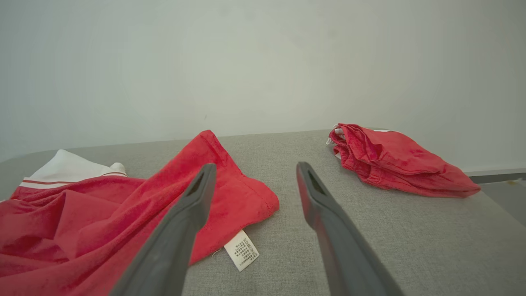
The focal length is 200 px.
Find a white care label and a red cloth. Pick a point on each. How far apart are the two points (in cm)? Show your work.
White care label: at (240, 248), depth ≈ 20.6 cm
Red cloth: at (393, 165), depth ≈ 25.7 cm
Gap in the image plane ≈ 20.7 cm
Depth gap = 25.7 - 20.6 = 5.1 cm
Distance = √(gap in the image plane² + depth gap²) = √(20.7² + 5.1²) = 21.3 cm
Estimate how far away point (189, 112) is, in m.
0.633
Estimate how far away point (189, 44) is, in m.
0.543
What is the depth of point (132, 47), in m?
0.549
